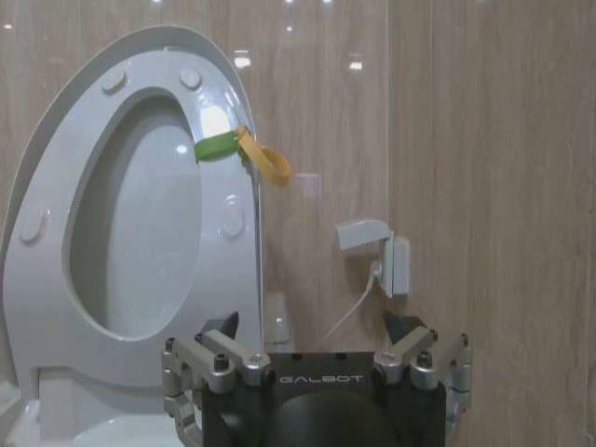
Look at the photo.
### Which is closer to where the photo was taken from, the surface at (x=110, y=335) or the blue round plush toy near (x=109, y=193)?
not in this picture

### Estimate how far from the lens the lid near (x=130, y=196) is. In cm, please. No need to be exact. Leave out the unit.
52

